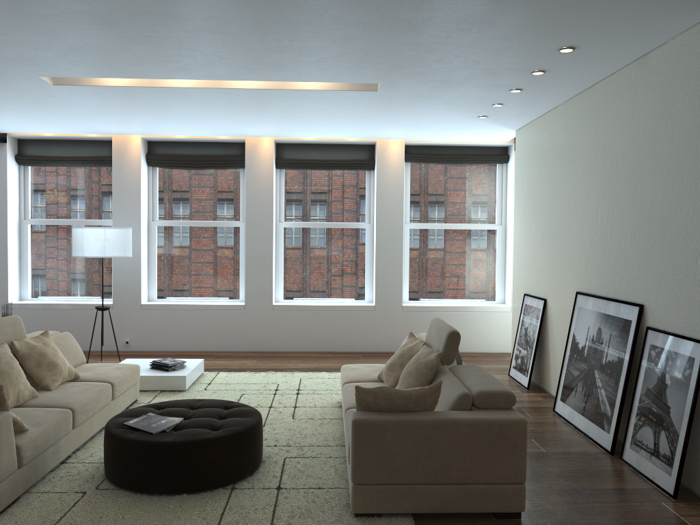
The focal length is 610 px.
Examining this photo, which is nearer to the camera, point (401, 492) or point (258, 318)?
point (401, 492)

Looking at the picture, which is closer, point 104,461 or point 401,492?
point 401,492

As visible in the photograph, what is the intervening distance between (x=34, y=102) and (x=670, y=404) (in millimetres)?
6437

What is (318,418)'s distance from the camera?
5.35 metres

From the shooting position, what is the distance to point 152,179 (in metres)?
8.82

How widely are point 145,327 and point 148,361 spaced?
66.5 inches

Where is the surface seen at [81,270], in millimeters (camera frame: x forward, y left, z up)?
(8797, 3904, -114)

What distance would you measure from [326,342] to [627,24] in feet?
19.1

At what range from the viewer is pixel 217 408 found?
4.45 meters

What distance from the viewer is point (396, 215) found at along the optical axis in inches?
338

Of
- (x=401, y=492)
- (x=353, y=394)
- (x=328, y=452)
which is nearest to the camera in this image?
(x=401, y=492)

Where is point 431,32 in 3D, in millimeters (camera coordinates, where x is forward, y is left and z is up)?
(4088, -546, 1551)

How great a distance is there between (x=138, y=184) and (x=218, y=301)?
200 cm

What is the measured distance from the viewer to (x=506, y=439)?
11.3 ft

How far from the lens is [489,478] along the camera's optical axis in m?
3.43

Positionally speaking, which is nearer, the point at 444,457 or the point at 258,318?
the point at 444,457

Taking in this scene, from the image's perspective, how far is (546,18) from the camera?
381 centimetres

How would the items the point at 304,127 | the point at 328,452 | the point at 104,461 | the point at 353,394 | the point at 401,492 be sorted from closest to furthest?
the point at 401,492 < the point at 104,461 < the point at 328,452 < the point at 353,394 < the point at 304,127

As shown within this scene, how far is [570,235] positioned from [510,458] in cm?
306

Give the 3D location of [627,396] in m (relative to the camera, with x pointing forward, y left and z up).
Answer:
(4.74, -2.17, -1.04)

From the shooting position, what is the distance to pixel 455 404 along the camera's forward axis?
11.9 ft

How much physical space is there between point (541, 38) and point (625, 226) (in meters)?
1.64

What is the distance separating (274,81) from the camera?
5.66 metres
